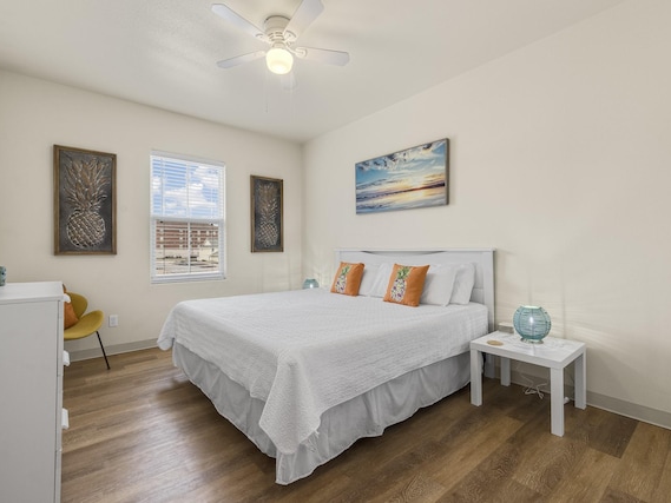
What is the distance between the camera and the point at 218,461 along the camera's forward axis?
178 centimetres

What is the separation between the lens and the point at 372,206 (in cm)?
396

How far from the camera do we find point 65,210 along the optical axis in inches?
126

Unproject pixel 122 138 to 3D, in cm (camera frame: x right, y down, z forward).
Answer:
(-228, -121, 353)

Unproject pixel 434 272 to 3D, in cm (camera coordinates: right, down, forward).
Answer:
(89, 19, 305)

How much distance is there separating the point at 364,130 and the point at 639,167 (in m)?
2.65

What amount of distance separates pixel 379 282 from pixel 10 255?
3.44m

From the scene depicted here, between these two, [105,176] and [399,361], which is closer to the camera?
[399,361]

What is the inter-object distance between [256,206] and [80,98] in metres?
2.15

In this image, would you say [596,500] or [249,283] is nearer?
[596,500]

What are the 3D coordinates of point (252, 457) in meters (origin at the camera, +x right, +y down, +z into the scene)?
(-0.45, 1.12, 1.81)

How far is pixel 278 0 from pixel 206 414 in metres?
2.76

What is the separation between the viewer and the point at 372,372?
1.94 metres

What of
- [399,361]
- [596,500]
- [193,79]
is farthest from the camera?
[193,79]

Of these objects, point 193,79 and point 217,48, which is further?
point 193,79

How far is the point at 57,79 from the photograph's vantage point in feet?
10.2

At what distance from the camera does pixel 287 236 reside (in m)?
4.93

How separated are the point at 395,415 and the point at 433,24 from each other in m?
2.69

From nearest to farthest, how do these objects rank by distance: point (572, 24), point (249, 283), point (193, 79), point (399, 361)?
point (399, 361) < point (572, 24) < point (193, 79) < point (249, 283)

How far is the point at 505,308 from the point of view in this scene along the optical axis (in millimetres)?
2894

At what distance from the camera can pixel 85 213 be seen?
130 inches

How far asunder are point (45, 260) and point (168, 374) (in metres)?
1.63

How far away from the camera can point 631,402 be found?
2274mm
